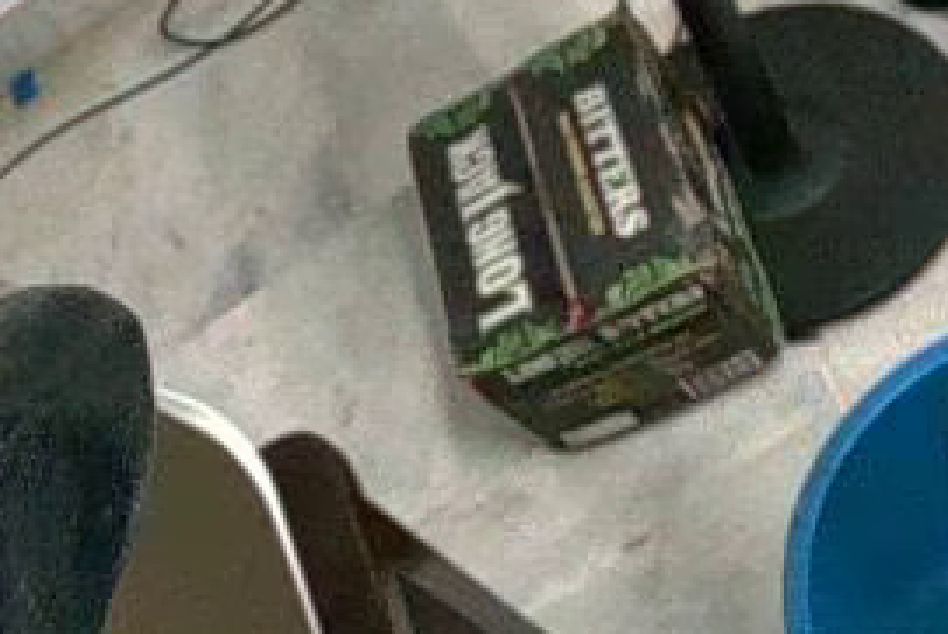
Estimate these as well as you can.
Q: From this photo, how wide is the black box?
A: 202 millimetres
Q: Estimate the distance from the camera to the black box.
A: 888 millimetres
